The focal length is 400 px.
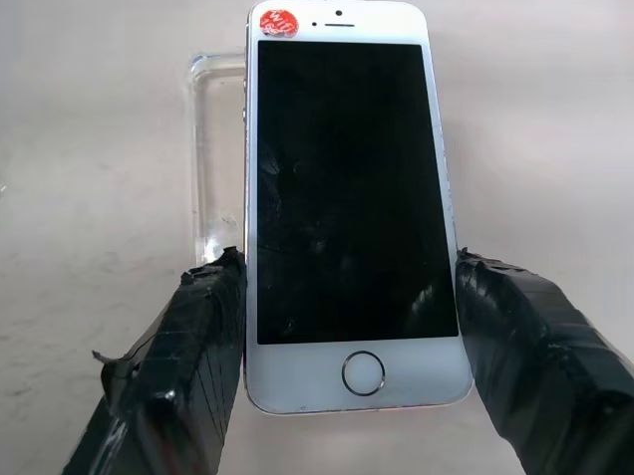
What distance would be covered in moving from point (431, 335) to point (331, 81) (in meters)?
0.07

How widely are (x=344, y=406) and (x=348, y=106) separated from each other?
0.08 m

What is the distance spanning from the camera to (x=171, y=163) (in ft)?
0.48

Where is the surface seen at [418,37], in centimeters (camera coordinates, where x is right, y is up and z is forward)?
(3.1, 6.1, 11.9)

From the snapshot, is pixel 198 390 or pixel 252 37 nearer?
pixel 198 390

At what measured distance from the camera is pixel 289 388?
91mm

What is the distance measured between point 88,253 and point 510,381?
0.14 metres

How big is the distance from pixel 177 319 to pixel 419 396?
0.06m

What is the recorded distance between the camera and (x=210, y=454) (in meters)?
0.07

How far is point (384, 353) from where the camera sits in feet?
0.31

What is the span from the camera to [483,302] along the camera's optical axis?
3.32 inches

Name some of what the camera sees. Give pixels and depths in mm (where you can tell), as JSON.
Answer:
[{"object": "white smartphone", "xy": [340, 208], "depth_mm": 103}, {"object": "clear plastic phone case", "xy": [203, 167]}]

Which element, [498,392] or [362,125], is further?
[362,125]

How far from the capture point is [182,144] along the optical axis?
150 mm

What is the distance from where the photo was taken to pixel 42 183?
0.465 feet

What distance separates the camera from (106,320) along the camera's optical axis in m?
0.13

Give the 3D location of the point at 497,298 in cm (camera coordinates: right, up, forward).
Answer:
(3.6, -1.2, 7.8)

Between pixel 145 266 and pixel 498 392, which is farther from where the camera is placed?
pixel 145 266
